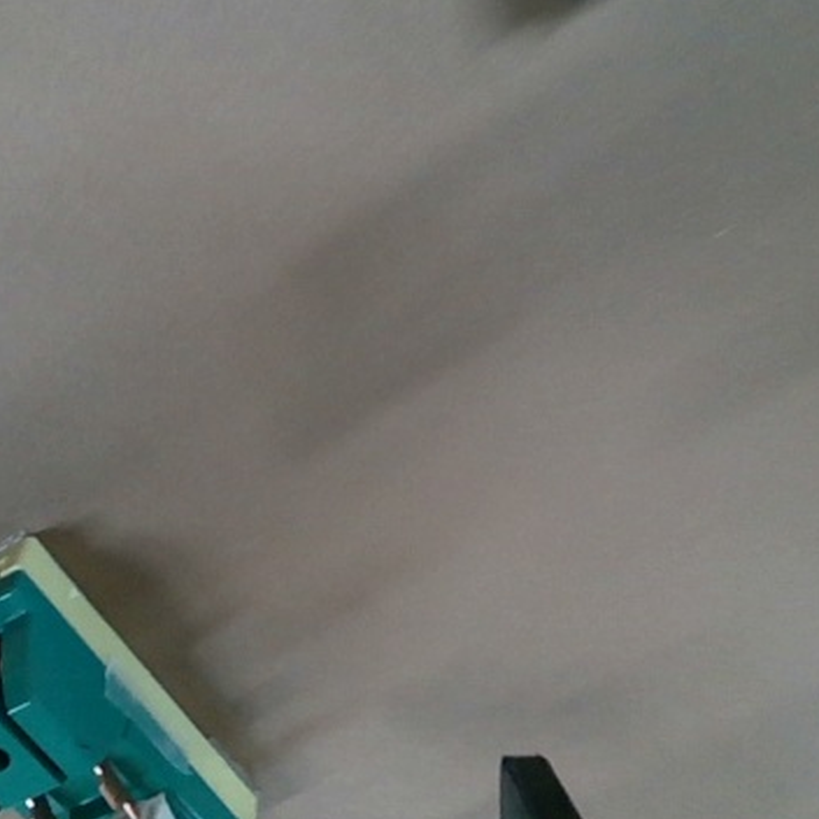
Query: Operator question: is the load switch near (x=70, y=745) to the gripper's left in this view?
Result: yes
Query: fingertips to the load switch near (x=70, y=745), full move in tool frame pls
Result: 4.5 centimeters left; 2.2 centimeters down; 5.8 centimeters forward
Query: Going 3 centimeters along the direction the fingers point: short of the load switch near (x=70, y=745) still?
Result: yes
